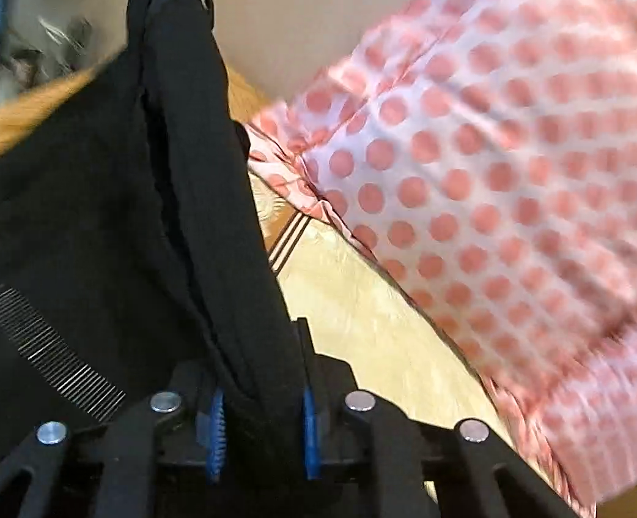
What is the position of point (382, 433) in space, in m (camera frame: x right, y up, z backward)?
(0.014, -0.036, -0.071)

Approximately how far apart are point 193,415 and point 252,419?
16 millimetres

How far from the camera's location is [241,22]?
409 mm

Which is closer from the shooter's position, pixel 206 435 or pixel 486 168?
pixel 206 435

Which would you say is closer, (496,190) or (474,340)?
(496,190)

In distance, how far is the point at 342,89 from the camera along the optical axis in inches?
13.76

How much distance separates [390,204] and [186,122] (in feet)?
0.90

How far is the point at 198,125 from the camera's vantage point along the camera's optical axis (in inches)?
3.61

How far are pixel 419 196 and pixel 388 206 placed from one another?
0.101ft

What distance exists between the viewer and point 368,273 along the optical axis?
0.38 meters

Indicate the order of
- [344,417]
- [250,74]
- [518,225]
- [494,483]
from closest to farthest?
1. [494,483]
2. [344,417]
3. [518,225]
4. [250,74]

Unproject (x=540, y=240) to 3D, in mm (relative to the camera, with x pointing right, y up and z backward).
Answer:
(223, 14, -328)

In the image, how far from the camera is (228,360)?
89 millimetres

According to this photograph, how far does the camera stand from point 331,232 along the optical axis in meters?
0.37

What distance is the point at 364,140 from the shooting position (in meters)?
0.34

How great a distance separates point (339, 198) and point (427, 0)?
0.24 m

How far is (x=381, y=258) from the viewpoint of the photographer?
378 mm

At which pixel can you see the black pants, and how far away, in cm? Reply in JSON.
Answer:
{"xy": [198, 182], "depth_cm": 9.1}
